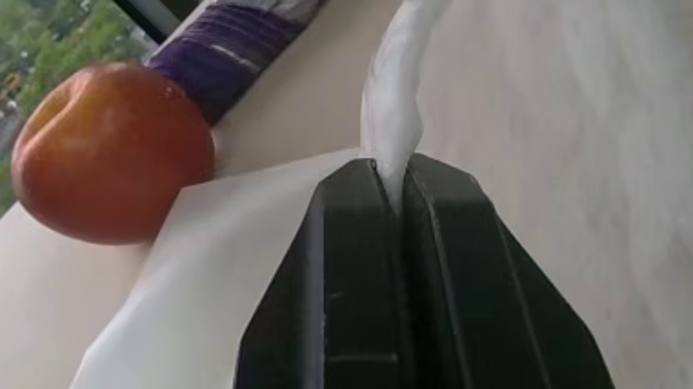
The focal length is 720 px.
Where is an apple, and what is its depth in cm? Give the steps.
Location: (113, 144)
Opposite edges: (46, 224), (176, 85)
Size in pixels = sqrt((176 - 46)^2 + (224 - 85)^2) = 190 px
Physical size ≈ 8.7 cm
Distance from the camera = focal length * physical size / size in pixels = 720 * 8.7 / 190 = 33.0 cm
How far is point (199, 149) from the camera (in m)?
0.33
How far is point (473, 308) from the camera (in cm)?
6.4
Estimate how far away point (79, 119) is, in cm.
30.6
